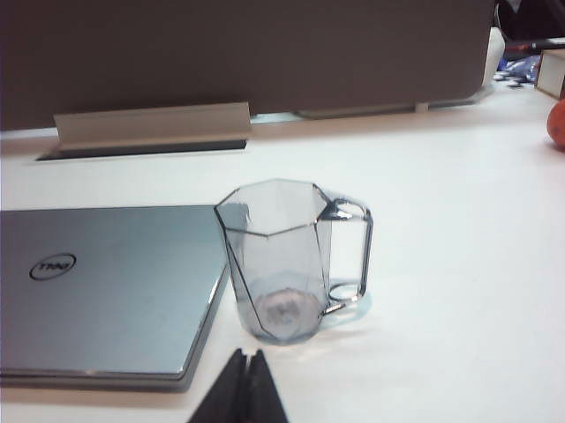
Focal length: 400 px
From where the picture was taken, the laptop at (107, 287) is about 13.6 in away.
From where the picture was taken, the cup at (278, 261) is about 10.3 in away.
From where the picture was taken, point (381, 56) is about 27.4 in away.
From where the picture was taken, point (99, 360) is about 10.9 in away.
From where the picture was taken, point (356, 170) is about 21.9 in away.
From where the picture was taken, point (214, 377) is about 10.9 in away.
